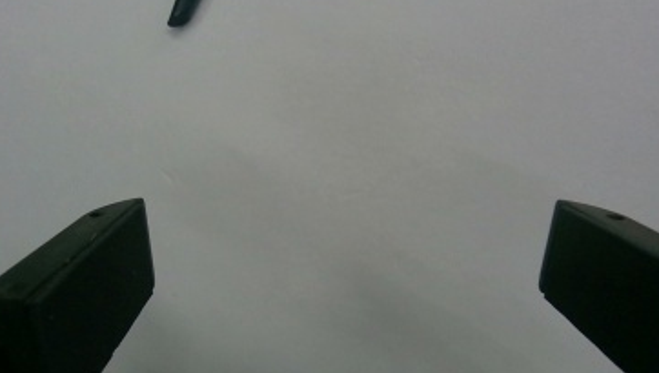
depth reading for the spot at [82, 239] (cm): 7.0
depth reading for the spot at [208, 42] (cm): 20.0
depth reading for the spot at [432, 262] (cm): 15.9
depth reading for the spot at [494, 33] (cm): 19.9
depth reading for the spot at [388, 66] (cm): 19.3
